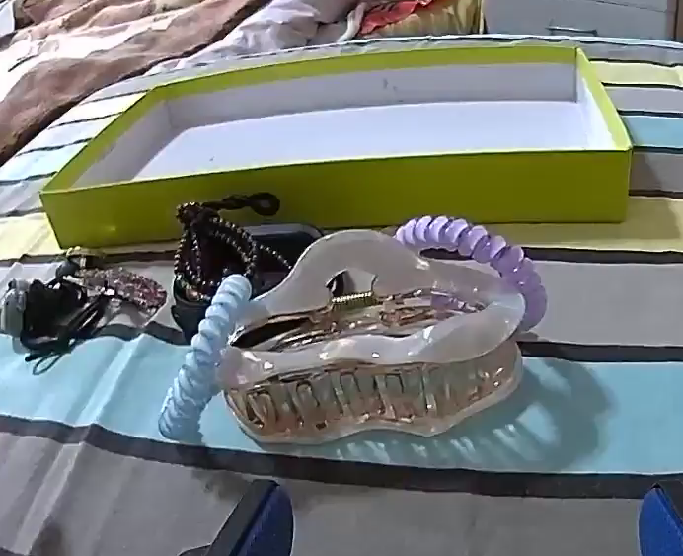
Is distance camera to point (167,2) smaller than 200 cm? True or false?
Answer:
true
